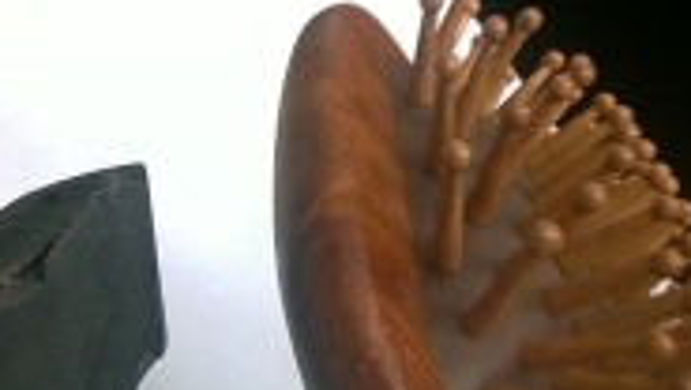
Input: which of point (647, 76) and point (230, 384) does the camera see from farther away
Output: Point (647, 76).
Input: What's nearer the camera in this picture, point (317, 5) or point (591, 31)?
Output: Point (317, 5).
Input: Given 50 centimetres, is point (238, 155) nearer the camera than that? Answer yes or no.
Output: Yes.
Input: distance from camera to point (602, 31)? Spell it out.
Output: One hundred seventeen centimetres.
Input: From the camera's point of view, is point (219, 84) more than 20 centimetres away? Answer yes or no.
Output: Yes.
